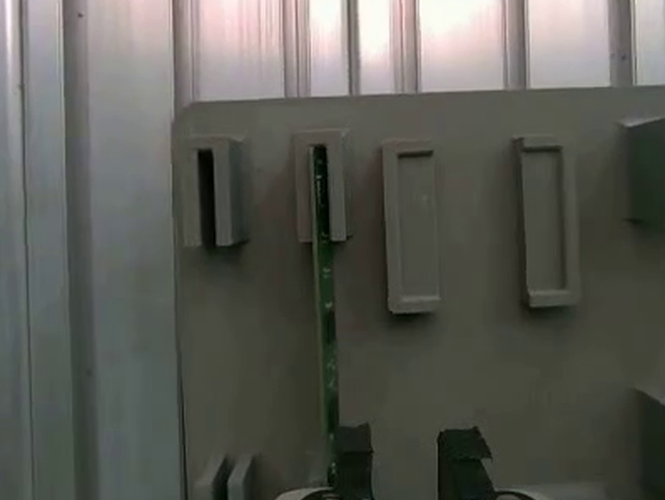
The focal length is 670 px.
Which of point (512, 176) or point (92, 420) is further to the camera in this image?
point (92, 420)

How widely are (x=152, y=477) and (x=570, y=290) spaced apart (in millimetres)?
162

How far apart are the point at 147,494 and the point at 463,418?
11.7 centimetres

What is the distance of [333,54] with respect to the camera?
0.775 feet

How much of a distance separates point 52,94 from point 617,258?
21.1 centimetres

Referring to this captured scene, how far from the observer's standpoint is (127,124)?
0.240m

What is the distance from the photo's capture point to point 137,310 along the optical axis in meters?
0.244

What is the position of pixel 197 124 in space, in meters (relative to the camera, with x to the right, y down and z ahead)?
(-0.047, -0.044, 0.232)

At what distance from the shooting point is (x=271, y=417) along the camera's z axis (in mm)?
238

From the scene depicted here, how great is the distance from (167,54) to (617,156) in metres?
0.165

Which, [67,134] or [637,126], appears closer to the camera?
[637,126]

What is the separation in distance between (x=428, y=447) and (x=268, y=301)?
0.250 ft

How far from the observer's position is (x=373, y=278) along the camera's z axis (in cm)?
23.3

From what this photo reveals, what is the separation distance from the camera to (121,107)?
0.786 ft

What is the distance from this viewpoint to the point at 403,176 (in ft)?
0.725

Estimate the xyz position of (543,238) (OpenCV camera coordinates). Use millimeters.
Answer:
(72, -4, 221)

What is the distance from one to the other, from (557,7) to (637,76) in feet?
0.127

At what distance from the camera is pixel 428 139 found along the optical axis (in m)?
0.225

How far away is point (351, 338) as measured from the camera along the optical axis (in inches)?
9.25

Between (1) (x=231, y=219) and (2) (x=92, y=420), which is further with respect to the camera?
(2) (x=92, y=420)

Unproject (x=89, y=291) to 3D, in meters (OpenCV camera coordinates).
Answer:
(-0.088, 0.015, 0.245)
